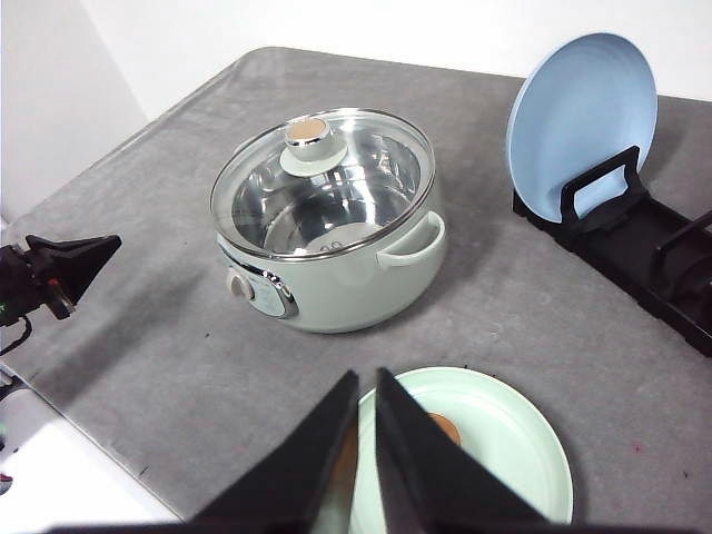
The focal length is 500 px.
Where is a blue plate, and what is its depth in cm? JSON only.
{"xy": [586, 106], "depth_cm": 55.5}
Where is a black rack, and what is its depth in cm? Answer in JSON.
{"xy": [634, 255], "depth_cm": 54.0}
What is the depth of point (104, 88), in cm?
149.1
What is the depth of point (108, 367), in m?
0.583
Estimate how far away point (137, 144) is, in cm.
91.9
